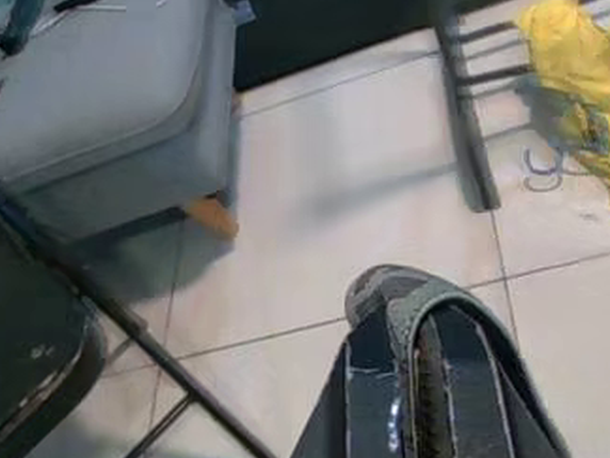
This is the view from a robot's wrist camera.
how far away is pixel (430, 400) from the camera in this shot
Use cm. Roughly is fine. 8
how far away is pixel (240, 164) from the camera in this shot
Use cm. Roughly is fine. 123
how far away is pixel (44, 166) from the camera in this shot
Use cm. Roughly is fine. 99
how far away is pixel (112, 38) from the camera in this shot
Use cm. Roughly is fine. 105
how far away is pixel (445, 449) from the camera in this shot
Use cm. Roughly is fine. 8
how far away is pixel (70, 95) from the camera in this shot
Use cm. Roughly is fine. 100
